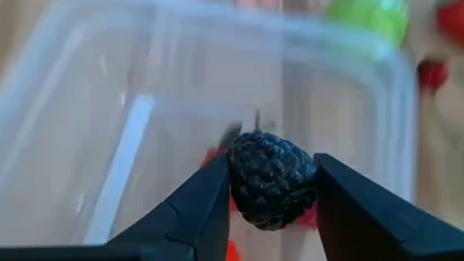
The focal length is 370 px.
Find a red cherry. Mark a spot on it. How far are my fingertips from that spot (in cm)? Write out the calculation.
Where the fingertips would meet: pixel (275, 171), depth: about 10.9 cm
Red cherry: pixel (432, 70), depth: about 22.7 cm
Ahead = object depth - fingertip depth = 22.7 - 10.9 = 11.8 cm
Right of the fingertips: about 10.8 cm
Down from the fingertips: about -4.2 cm
Total distance = sqrt(ahead^2 + right^2 + down^2) = sqrt(11.8^2 + 10.8^2 + (-4.2)^2) = 16.5 cm
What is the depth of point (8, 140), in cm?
21.9
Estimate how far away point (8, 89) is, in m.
0.23
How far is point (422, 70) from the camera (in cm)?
23.1
